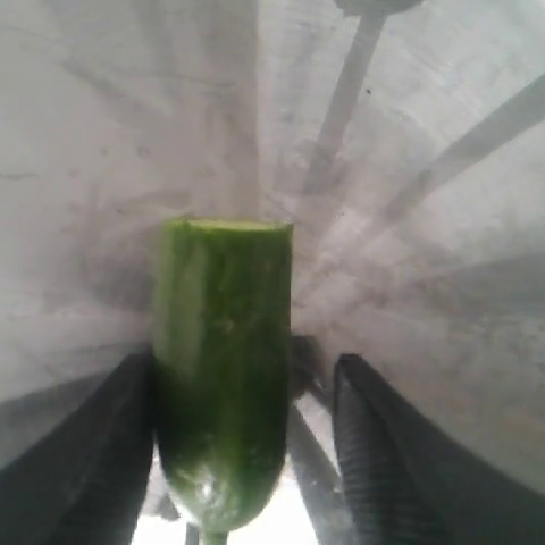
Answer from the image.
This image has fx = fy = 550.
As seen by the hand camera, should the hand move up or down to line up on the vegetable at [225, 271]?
Up
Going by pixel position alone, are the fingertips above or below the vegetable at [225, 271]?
Below
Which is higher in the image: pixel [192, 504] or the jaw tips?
The jaw tips
